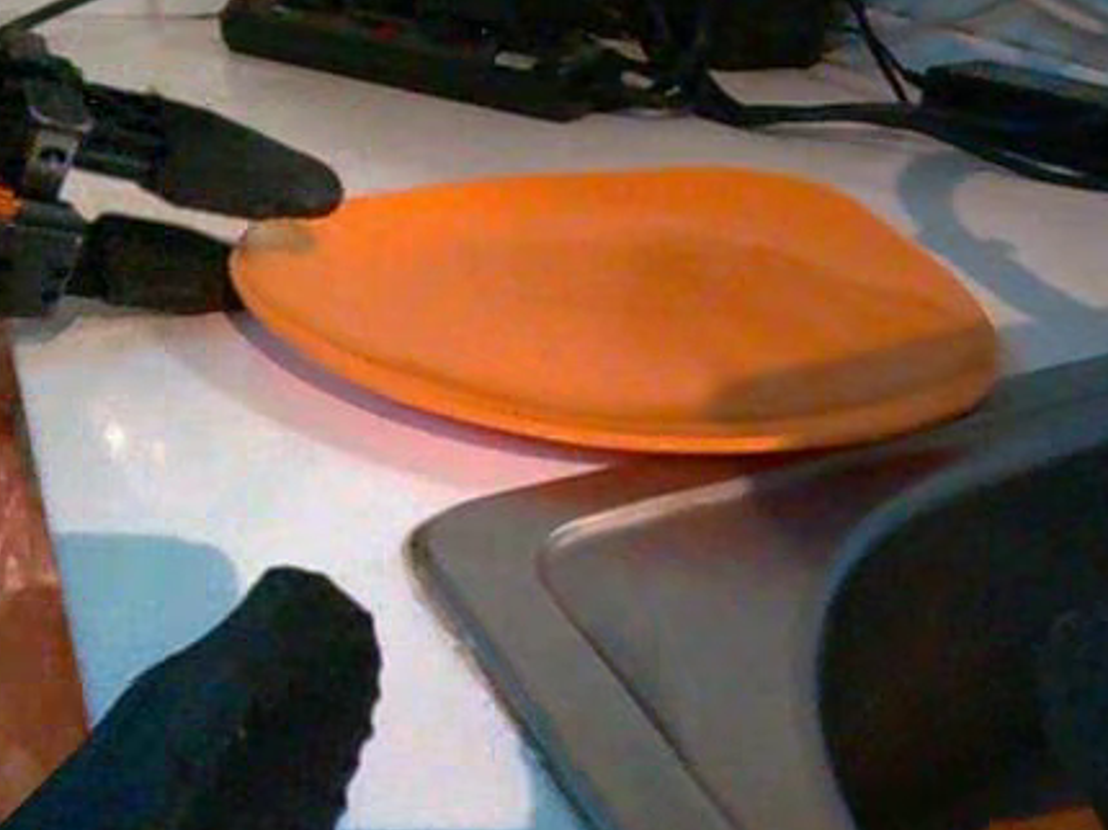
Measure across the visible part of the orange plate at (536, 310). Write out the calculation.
Physical span ~ 22.4 cm
Opposite edges: (253, 310), (980, 310)
Span in pixels = 980 - 253 = 727 px
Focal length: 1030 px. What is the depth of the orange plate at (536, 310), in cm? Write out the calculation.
Depth = focal length * physical span / span in pixels = 1030 * 22.4 / 727 = 31.7 cm
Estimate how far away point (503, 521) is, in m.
0.238
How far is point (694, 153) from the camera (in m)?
0.519
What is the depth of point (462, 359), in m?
0.292
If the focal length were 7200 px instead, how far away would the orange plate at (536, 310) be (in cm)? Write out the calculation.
Depth = focal length * physical span / span in pixels = 7200 * 22.4 / 727 = 221.8 cm
